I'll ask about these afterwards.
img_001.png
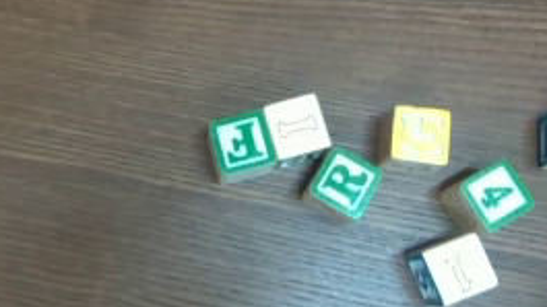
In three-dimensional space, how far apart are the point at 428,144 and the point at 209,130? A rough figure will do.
12 cm
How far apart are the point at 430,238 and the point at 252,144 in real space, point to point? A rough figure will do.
12 cm
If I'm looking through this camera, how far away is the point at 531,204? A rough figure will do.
37 cm
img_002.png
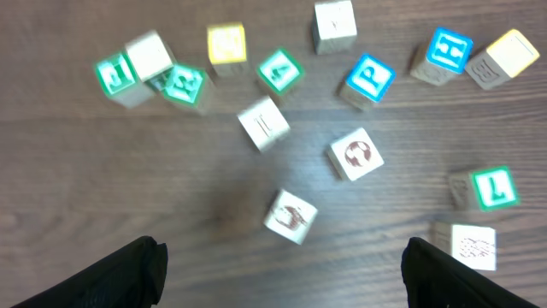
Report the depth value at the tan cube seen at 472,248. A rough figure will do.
20 cm
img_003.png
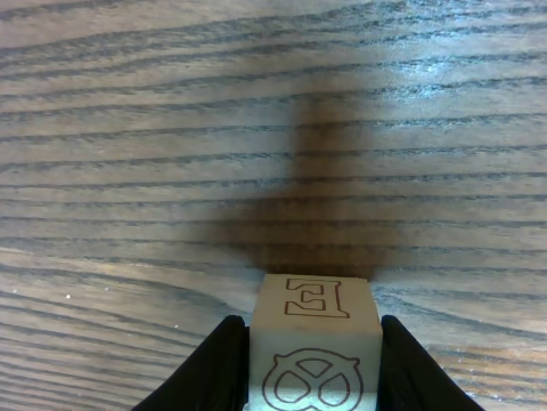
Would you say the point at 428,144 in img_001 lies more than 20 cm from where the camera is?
yep
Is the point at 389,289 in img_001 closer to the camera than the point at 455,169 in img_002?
nope
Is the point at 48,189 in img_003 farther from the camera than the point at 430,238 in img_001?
nope
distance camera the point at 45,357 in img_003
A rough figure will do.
14 cm
